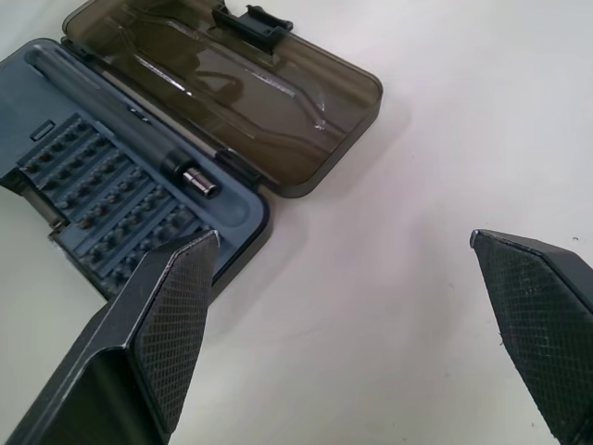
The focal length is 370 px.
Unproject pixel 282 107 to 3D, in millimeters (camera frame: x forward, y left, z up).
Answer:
(191, 5, 60)

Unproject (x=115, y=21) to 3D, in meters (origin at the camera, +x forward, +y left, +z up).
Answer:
(0.229, 0.112, 0.127)

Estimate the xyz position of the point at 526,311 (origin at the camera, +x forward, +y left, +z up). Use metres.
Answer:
(0.078, -0.050, -0.019)

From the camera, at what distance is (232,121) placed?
192 millimetres

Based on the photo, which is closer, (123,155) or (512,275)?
(512,275)

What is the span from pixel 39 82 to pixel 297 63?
0.15 m

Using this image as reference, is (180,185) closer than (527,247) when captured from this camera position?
No

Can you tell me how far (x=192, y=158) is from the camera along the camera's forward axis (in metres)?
0.17

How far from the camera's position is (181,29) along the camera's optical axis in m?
0.22

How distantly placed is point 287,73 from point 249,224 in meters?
0.09

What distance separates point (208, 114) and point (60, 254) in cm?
10.2

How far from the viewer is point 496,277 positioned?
0.09 metres

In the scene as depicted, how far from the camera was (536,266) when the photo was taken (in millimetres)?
74

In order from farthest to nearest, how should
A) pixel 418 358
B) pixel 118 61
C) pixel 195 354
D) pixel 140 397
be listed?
pixel 118 61
pixel 418 358
pixel 195 354
pixel 140 397

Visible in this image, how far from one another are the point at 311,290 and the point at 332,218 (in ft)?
0.11

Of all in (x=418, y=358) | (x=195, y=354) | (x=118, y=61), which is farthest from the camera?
(x=118, y=61)

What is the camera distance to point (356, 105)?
187mm

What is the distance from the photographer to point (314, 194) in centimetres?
17.2

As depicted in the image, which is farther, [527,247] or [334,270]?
[334,270]

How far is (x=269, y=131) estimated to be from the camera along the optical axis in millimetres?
187

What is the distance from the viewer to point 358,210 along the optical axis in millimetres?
167

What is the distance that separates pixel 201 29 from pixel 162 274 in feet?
0.66

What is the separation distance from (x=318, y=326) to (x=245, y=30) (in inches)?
6.69
